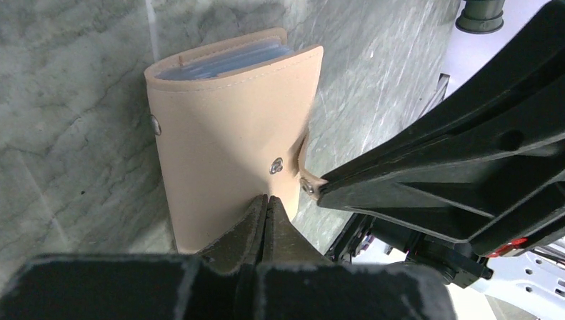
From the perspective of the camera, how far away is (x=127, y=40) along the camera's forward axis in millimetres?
91

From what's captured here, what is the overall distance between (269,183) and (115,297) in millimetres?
111

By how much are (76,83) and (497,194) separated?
16.7cm

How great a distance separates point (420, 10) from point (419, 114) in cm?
22.1

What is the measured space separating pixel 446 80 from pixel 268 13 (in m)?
0.517

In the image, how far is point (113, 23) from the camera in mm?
86

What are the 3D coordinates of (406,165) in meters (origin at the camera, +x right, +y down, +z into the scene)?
(0.052, 0.002, 0.130)

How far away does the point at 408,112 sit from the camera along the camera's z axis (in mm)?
416

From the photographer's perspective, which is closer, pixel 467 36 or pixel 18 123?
pixel 18 123

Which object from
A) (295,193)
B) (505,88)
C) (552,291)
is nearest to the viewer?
(505,88)

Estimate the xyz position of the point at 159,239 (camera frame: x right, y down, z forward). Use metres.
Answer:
(-0.054, 0.035, 0.134)

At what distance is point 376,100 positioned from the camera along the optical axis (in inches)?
11.45

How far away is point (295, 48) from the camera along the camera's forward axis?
0.517ft

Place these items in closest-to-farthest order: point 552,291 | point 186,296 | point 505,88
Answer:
point 186,296 < point 505,88 < point 552,291

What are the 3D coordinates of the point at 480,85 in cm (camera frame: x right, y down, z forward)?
(8.3, -3.1, 12.8)

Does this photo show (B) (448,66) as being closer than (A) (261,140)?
No

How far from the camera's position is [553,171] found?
11.7cm

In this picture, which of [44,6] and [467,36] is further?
[467,36]

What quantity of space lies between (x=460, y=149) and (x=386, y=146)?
29mm

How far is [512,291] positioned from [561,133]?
0.317m

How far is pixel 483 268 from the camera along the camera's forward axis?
34.4 cm

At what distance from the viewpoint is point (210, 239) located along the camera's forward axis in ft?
0.426

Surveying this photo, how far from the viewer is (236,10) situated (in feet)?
0.388
